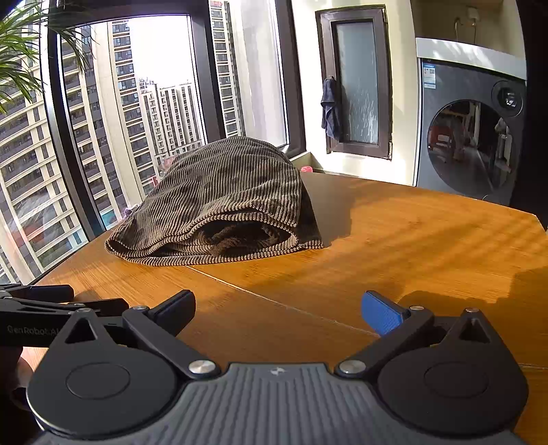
Q: What distance separates the point at (288, 248) from the camera (centimetres)?
A: 21.9 centimetres
Q: Which is nearest the camera out of the point at (76, 200) and the point at (288, 281)?
A: The point at (288, 281)
Q: the depth at the point at (327, 251) (centimetres)?
A: 21.8 centimetres
Q: How far from the point at (188, 55) is the point at (76, 200) (centimetres)?
A: 78.7 centimetres
Q: What's the depth to the point at (379, 254) (centimetres)?
A: 20.7 centimetres
Q: How far is the point at (188, 55) from me, looking through this camera (centimetres)?
A: 91.6 centimetres
Q: What's the straight distance from the point at (309, 14) over to the point at (288, 281) (centimetres)?
A: 169.1 centimetres
Q: Along the viewing direction, how far away is the point at (309, 14) (centimetres)?
A: 114.9 centimetres
